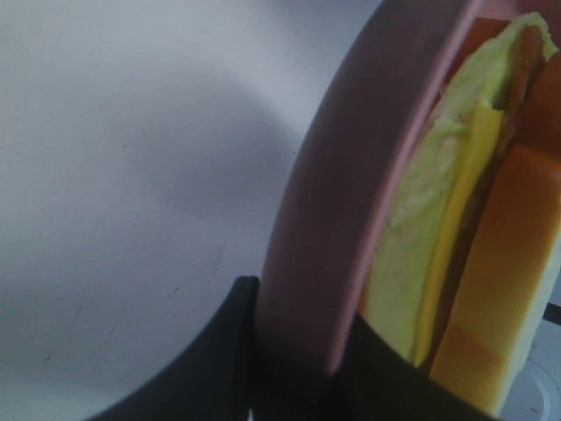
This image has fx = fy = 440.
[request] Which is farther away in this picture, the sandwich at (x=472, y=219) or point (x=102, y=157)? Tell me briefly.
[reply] Point (x=102, y=157), by depth.
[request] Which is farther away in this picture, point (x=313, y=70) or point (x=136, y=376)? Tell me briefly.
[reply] Point (x=313, y=70), by depth.
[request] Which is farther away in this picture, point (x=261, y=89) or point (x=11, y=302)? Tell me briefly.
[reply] Point (x=261, y=89), by depth.
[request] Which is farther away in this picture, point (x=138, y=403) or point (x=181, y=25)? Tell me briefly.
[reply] Point (x=181, y=25), by depth.
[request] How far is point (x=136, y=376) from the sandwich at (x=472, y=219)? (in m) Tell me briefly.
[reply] About 0.252 m apart.
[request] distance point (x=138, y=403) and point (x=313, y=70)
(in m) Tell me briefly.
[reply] About 0.316 m apart.
